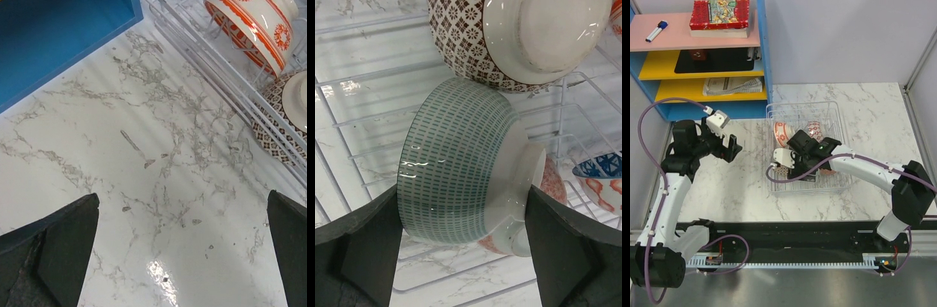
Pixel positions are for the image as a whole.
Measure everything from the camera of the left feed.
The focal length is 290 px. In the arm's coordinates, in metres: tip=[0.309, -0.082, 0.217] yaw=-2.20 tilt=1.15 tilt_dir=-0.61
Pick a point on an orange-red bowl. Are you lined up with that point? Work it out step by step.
Orange-red bowl: at (252, 15)
Going straight down, the gripper lands at: (192, 224)
Gap right in the picture ≈ 0.060 m
Gap up in the picture ≈ 0.176 m
Picture right, in the arm's axes = (cos(yaw), sin(yaw)) = (cos(-2.20), sin(-2.20)) = (-0.589, -0.808)
Picture up, in the arm's axes = (-sin(yaw), cos(yaw)) = (0.808, -0.589)
Move = gap right × picture right + gap up × picture up = 0.060 × (-0.589, -0.808) + 0.176 × (0.808, -0.589) = (0.107, -0.152) m
Target = tip + move = (0.309, -0.082) + (0.107, -0.152) = (0.416, -0.234) m
Length of the move = √(0.107² + (-0.152)²) = 0.186 m
Lined up (within 0.02 m)? 0.186 ≥ 0.02, so no
